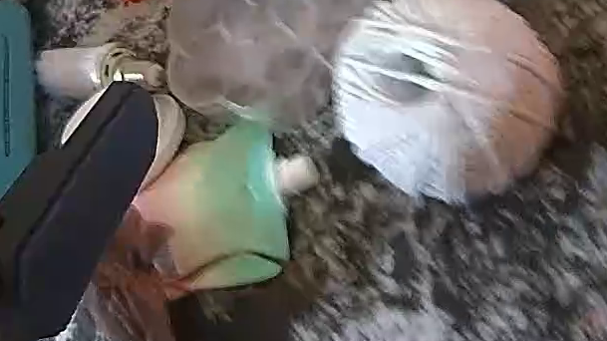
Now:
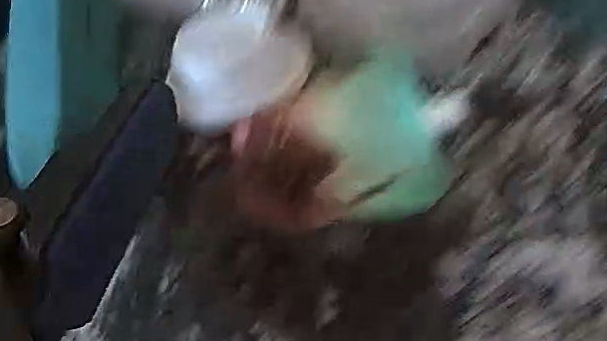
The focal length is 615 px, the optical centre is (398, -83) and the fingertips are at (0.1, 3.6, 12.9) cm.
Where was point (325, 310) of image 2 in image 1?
out of view
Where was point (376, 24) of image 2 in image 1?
[238, 85]
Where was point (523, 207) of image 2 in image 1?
[371, 276]
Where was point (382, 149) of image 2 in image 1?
[227, 224]
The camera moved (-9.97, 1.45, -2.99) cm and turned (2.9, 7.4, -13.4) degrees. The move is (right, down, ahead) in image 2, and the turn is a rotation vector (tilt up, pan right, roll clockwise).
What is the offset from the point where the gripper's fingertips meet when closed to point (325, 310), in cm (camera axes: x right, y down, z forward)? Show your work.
In image 1: out of view, so can't triangulate
Depth ≈ 17.3 cm
Right of the camera ≈ -2.4 cm
Down from the camera ≈ 13.1 cm
Offset = (right, down, depth) − fingertips = (-2.4, 13.1, 17.3) − (0.1, 3.6, 12.9) = (-2.5, 9.5, 4.4) cm
Between the fingers? no
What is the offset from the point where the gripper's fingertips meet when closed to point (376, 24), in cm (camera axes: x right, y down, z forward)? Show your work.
In image 1: (238, 85)
Lens distortion: small
Corrected for the turn = (238, 85) rotated by (-2.9, -7.4, 13.4) degrees = (106, 73)
Shift in x = 106 − 376 = -270 px
Pixels from centre = 106 − 398 = -292 px
Depth = (focal length × move right − pixels from centre × move ahead) ÷ shift = (615 × (-9.97) − (-292) × (-2.99)) ÷ (-270) = (-6131.55 − 873.08) ÷ (-270) = -7004.63 ÷ (-270) = 25.9 cm
Right of the camera = (x − centre x) × depth ÷ focal length = (376 − 398) × 25.9 ÷ 615 = -0.9 cm
Down from the camera = (y − centre y) × depth ÷ focal length = (24 − (-83)) × 25.9 ÷ 615 = 4.5 cm
Offset = (right, down, depth) − fingertips = (-0.9, 4.5, 25.9) − (0.1, 3.6, 12.9) = (-1.0, 0.9, 13.0) cm
Between the fingers? no
